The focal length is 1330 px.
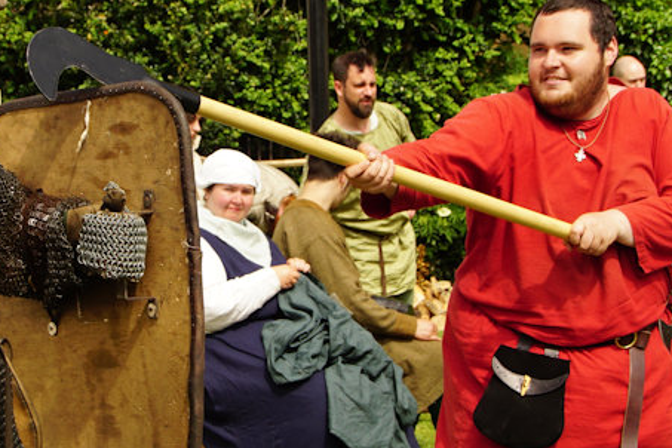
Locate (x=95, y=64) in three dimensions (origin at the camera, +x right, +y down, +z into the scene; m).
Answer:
(-0.48, -0.32, 2.62)

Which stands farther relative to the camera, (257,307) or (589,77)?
(257,307)

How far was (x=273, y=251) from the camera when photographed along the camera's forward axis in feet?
16.3

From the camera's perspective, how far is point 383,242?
557 cm

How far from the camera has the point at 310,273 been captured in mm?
5064

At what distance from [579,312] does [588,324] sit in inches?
1.2

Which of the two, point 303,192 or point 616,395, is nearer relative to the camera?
point 616,395

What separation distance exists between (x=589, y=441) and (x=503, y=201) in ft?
1.81

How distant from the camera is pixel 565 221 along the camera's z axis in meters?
2.93

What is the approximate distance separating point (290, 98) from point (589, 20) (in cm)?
712

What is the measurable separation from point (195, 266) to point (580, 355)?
91cm

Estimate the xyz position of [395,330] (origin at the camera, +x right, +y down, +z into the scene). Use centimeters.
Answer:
(23, 42, 524)

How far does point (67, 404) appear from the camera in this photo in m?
2.70

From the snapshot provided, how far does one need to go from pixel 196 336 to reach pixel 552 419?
2.69ft

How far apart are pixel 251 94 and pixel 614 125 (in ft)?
22.8

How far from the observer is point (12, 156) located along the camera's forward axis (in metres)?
2.81

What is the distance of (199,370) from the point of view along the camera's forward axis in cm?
250

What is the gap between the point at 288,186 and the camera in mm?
6967

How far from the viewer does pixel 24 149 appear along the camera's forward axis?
2795mm

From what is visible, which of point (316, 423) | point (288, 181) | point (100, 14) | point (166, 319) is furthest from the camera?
point (100, 14)

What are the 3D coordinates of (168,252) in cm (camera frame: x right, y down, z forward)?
(-33, 6, 257)

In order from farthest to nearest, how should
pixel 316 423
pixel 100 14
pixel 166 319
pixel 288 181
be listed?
pixel 100 14
pixel 288 181
pixel 316 423
pixel 166 319
